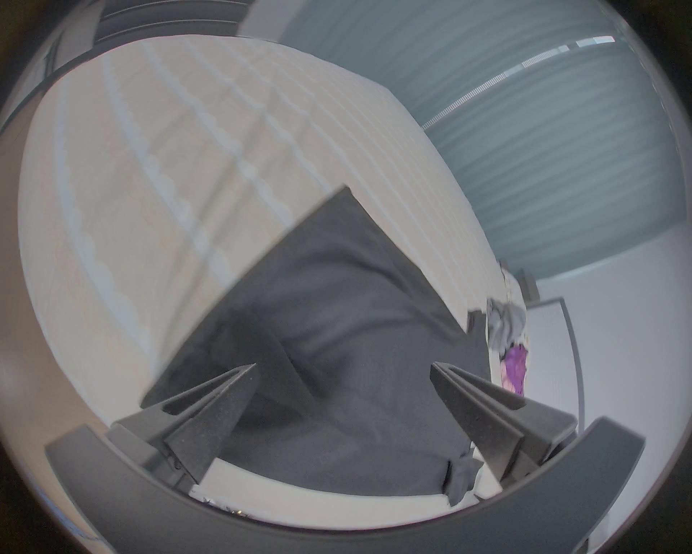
Prompt: Give me the range from the camera to the spot at pixel x=336, y=318.
Response: 0.168 meters.

Prompt: Give me the range from the camera to the spot at pixel x=275, y=203.
Response: 0.166 meters.

Prompt: Give me the range from the camera to the spot at pixel x=192, y=253.
Response: 0.111 meters.

Prompt: Give me the range from the camera to the spot at pixel x=402, y=171.
Response: 0.385 meters.

Prompt: Give me the range from the camera to the spot at pixel x=351, y=166.
Response: 0.262 meters.

Prompt: Give me the range from the camera to the spot at pixel x=391, y=178.
Response: 0.337 meters.

Prompt: Along the viewing direction, how far away is the spot at pixel x=495, y=204?
Response: 1.115 meters.

Prompt: Distance between the spot at pixel x=351, y=166 and the spot at pixel x=275, y=203 please
Response: 0.159 meters.

